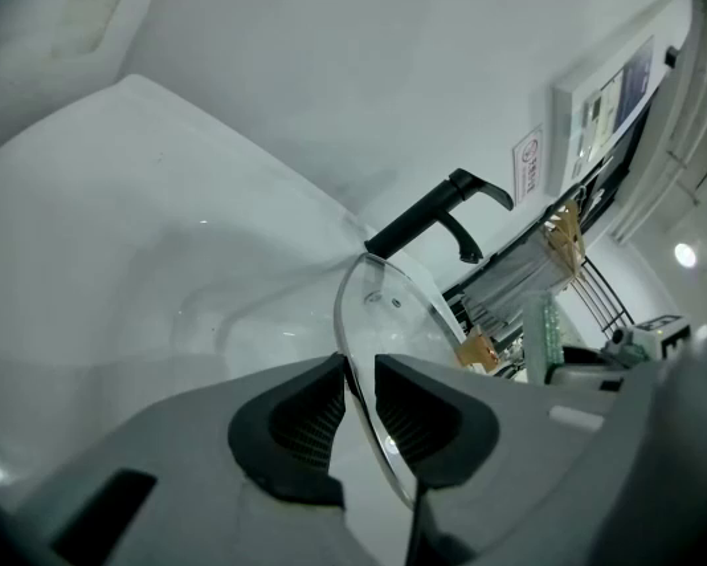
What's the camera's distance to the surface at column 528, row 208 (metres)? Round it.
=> 0.53 metres, roughly.
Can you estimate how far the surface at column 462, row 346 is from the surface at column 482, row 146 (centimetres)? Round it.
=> Looks like 38 centimetres.
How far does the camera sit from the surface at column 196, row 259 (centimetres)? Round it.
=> About 9 centimetres.
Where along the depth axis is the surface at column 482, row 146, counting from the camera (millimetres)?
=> Around 298 millimetres.
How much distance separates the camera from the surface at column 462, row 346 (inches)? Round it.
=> It's roughly 8 inches from the lens.
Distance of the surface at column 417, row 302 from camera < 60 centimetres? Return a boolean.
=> true
